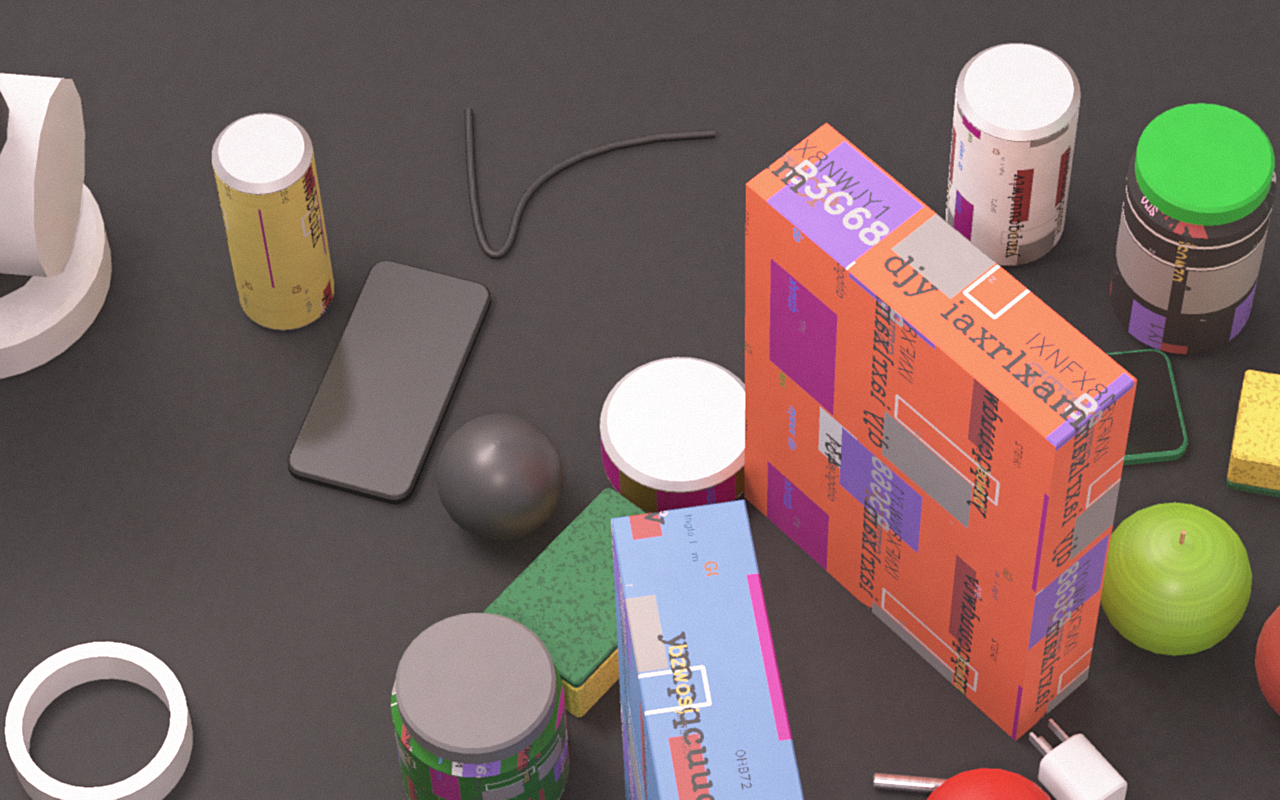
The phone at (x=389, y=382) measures 0.07m across.
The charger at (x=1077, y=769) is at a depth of 1.83m.
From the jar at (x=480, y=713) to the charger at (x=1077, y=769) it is 0.30m.
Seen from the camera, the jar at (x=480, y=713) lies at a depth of 1.78m.
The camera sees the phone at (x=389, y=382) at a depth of 1.99m.
